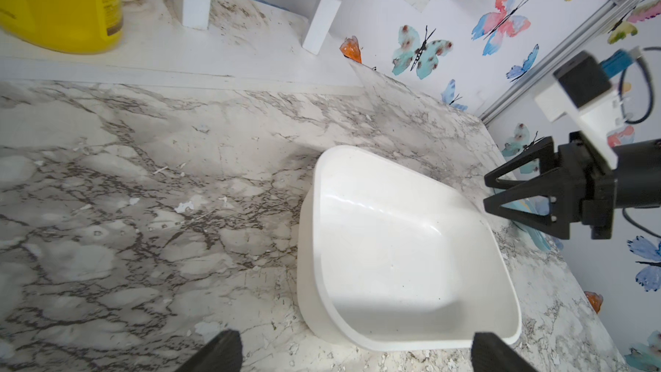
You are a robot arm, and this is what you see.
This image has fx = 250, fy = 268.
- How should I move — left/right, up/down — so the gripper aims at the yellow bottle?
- 7.4 in to the left, 4.6 in up
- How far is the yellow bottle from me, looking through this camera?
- Approximately 6.3 in
